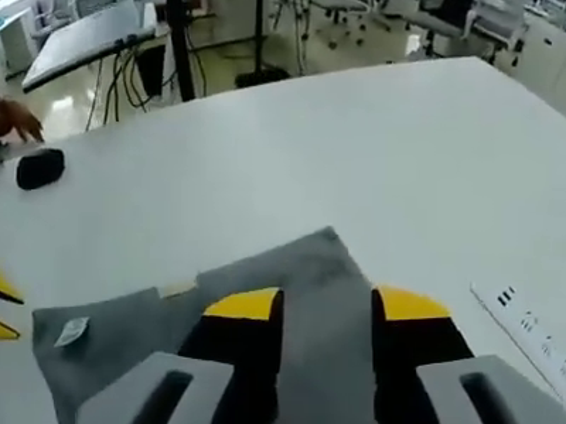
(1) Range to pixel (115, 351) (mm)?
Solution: 228
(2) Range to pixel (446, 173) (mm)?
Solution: 367
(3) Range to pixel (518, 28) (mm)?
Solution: 1561
